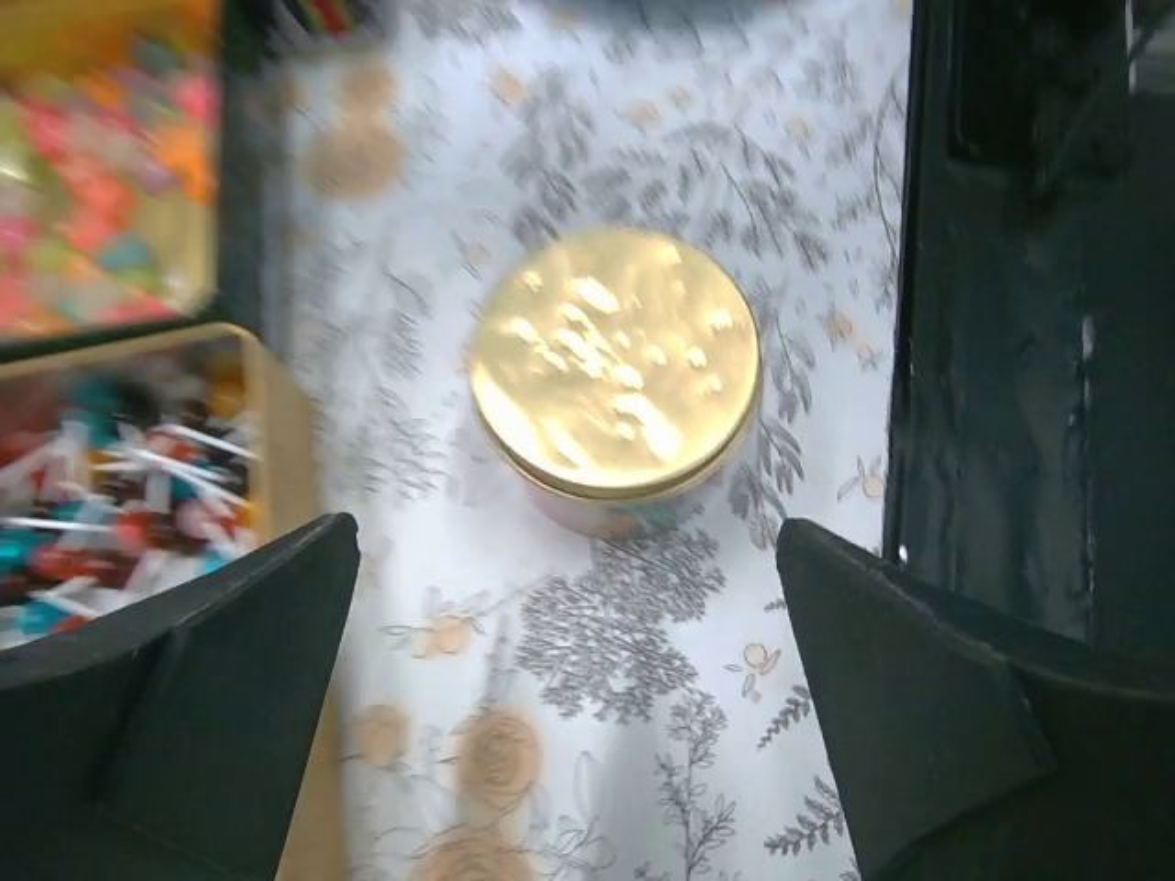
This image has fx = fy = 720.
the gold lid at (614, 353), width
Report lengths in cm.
Approximately 8.0 centimeters.

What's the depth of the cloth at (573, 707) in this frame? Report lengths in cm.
The depth is 23.3 centimeters.

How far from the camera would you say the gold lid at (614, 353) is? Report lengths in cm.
I'd say 20.0 centimeters.

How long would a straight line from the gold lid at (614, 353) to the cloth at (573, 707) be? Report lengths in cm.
11.6 centimeters

